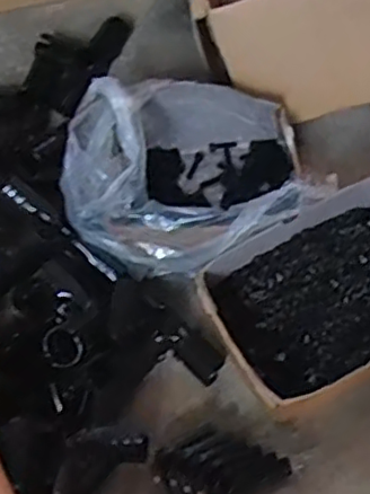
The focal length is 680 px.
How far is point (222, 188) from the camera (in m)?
0.601
